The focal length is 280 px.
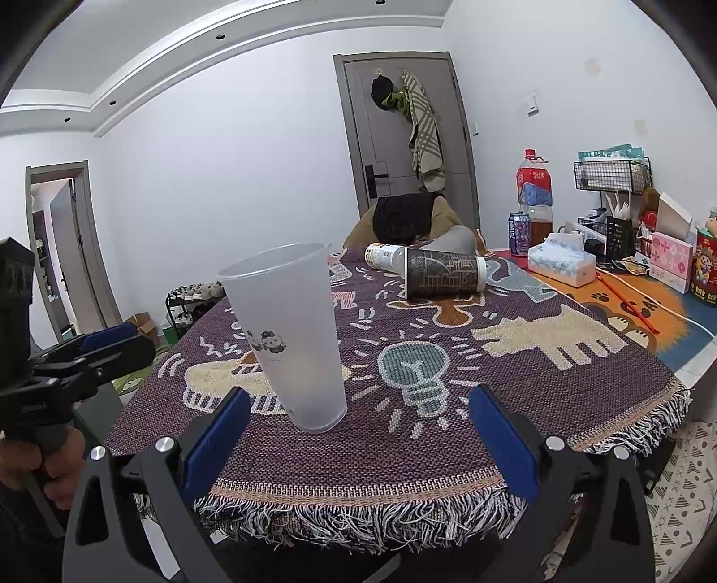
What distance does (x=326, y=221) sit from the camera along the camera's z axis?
75.57 inches

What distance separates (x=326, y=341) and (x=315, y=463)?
10.1 centimetres

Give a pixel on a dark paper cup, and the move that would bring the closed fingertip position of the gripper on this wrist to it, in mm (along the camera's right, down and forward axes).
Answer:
(444, 274), offset (136, -90, 295)

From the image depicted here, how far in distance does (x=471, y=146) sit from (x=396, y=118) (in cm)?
59.9

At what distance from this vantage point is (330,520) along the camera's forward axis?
145 millimetres

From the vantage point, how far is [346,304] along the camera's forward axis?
1.628 ft

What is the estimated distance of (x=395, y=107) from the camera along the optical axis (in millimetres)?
1582

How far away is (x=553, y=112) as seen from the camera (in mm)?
740

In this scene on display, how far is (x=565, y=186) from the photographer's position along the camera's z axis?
34.06 inches

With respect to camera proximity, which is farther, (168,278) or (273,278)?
(168,278)

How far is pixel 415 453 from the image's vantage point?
19.1cm

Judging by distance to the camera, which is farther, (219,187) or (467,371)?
(219,187)

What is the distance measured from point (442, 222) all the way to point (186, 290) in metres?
1.96

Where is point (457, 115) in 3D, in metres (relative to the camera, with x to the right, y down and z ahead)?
(0.740, -1.436, 1.595)

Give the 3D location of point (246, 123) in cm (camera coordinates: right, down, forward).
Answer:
(-83.1, -136.4, 159.0)

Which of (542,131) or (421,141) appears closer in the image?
(542,131)

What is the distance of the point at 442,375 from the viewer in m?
0.27

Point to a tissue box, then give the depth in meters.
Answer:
[560, 265], 0.434 meters

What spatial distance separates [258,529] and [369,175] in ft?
6.53
